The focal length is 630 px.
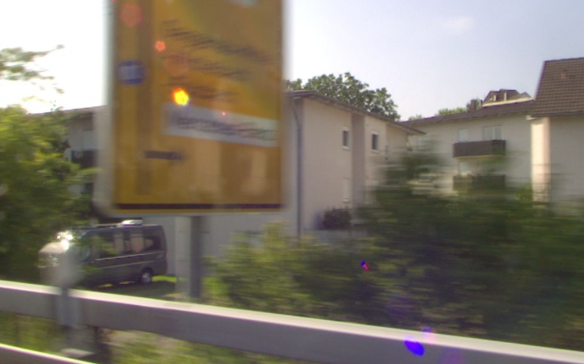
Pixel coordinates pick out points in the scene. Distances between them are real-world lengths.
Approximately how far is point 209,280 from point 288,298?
65.1 ft

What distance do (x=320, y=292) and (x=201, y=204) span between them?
126 centimetres

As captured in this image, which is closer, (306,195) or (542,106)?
(542,106)

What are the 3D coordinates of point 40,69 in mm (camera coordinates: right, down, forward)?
(-3020, -1306, 7518)

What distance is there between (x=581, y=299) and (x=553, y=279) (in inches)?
8.2

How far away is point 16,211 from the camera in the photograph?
763 centimetres

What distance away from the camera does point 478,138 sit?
5306 cm

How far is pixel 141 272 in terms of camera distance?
2630 cm

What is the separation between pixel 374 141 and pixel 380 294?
30866mm

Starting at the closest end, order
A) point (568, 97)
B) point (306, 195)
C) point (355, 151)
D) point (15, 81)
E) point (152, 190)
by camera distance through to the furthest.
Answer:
point (152, 190), point (15, 81), point (568, 97), point (306, 195), point (355, 151)

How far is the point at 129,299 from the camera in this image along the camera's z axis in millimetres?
22646

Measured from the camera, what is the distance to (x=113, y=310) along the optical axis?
2019cm

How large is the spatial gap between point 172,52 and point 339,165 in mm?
28106

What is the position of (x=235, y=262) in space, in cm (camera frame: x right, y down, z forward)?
(-277, 380, 3082)

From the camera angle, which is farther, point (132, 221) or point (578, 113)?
point (578, 113)

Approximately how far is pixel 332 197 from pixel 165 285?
33.3 ft

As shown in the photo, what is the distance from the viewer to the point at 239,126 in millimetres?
5900

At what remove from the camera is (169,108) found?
5159 mm

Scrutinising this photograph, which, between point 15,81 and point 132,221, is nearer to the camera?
point 132,221

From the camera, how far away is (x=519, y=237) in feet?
14.2

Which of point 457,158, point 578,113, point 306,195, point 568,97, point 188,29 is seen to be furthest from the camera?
point 457,158

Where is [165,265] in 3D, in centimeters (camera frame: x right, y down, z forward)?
(-555, 352, 2743)

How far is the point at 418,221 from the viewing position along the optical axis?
4580mm
